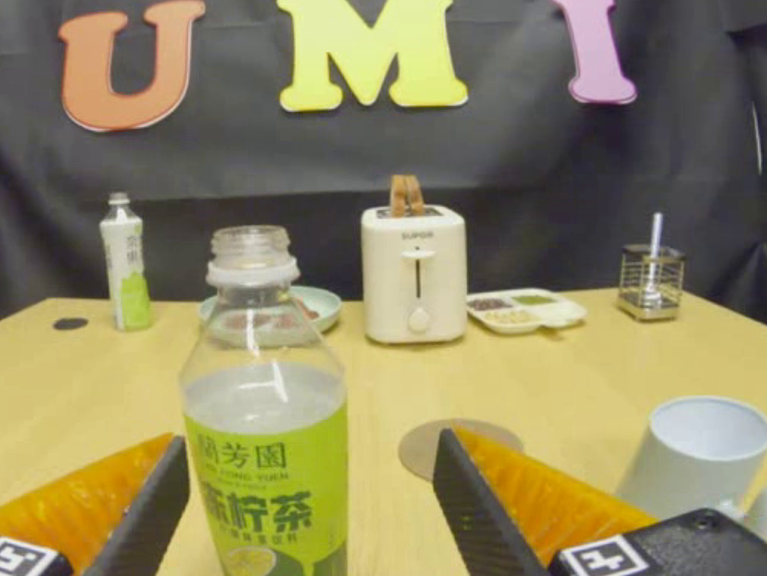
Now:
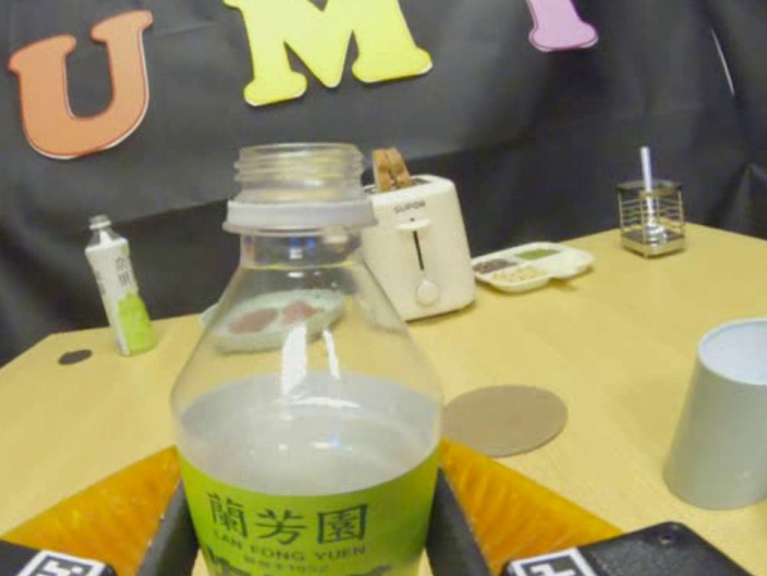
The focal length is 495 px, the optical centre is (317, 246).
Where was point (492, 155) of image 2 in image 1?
[509, 196]
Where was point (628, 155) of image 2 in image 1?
[642, 217]
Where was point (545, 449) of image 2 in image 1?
hidden
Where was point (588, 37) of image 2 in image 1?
[627, 94]
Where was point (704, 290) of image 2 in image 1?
[685, 360]
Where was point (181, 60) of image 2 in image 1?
[225, 54]
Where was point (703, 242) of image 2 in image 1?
[695, 314]
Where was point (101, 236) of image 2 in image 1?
[118, 212]
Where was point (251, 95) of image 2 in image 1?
[287, 100]
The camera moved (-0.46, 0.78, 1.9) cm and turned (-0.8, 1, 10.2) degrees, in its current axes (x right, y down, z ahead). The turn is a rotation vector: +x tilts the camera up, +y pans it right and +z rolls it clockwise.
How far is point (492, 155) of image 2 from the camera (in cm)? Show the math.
Same point in image 1: (509, 196)
Lens distortion: too large to triangulate
Depth by eye: about 81.1 cm
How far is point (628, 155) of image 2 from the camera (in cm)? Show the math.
Same point in image 1: (642, 217)
Lens distortion: too large to triangulate
Depth by eye: about 80.1 cm
